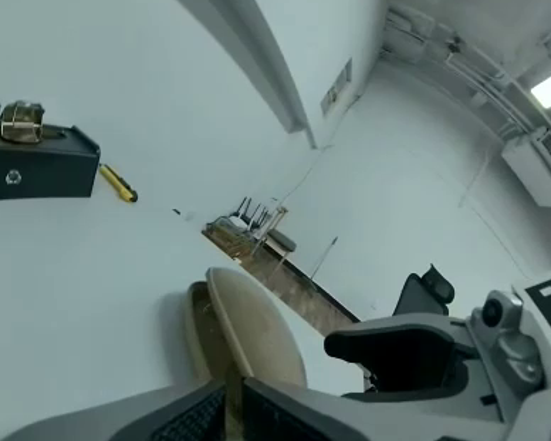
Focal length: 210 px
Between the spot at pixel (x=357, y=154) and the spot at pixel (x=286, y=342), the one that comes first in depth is the spot at pixel (x=286, y=342).
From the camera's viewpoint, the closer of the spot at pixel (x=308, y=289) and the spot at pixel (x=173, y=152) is the spot at pixel (x=173, y=152).
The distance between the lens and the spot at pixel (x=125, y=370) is 4.0 inches.
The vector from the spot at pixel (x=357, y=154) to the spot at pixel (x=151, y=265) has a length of 108.5 inches.
